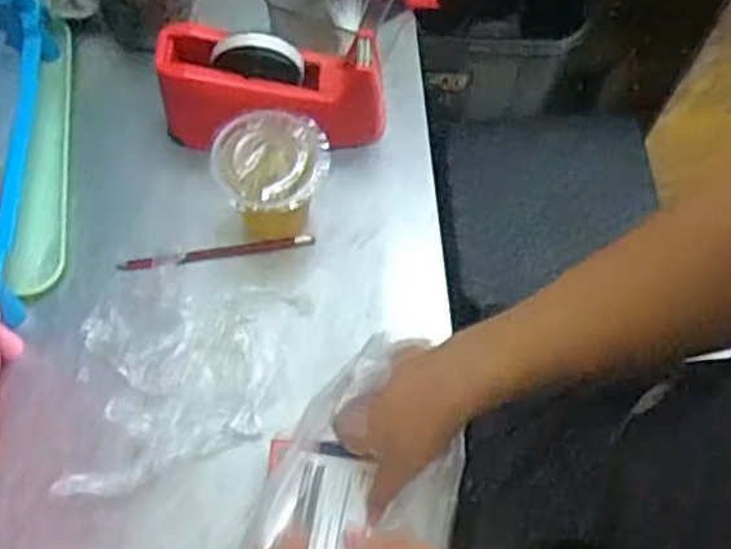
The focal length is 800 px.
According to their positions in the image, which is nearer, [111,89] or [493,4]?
[111,89]

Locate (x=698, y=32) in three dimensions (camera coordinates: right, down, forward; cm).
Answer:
(41.5, -30.2, 100.9)

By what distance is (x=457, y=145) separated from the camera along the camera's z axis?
1069mm

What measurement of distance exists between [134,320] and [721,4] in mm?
770

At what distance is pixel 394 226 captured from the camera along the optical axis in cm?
72.0

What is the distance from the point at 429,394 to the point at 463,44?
714 mm

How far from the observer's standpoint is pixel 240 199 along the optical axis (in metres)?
0.631

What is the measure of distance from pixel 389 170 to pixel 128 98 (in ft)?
0.987

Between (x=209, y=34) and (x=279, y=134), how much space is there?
129 mm

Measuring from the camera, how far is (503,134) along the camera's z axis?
1088 millimetres

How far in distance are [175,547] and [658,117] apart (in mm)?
882

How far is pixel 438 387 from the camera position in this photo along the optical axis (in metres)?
0.492

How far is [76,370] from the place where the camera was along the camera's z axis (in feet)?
2.182

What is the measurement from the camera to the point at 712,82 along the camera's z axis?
1077 mm

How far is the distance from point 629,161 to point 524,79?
7.37 inches

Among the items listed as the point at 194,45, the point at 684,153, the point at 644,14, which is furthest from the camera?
the point at 684,153

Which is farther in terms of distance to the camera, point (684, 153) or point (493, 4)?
point (684, 153)

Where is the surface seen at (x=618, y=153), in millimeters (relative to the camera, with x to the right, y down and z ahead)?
(340, -163, 1083)

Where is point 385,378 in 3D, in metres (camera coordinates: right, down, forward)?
(0.012, 0.065, 0.495)

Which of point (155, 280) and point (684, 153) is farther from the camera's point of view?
point (684, 153)

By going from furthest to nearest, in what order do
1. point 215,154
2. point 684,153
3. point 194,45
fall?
point 684,153 → point 194,45 → point 215,154

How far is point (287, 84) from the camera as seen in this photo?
0.699 m

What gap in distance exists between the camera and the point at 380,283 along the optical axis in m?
0.696
